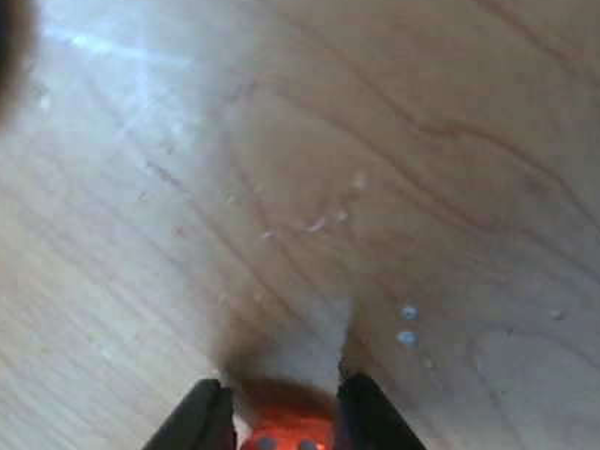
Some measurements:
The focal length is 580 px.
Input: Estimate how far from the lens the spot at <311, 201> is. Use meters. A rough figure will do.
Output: Roughly 0.08 m.
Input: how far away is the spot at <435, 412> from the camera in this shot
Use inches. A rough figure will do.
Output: The depth is 4 in.
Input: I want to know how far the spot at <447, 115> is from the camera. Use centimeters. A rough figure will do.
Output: About 7 cm.
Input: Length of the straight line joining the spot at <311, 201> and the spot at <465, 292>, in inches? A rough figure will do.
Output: My estimate is 1 in.
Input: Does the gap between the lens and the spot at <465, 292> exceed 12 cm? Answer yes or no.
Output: No
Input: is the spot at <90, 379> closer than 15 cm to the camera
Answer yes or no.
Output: Yes
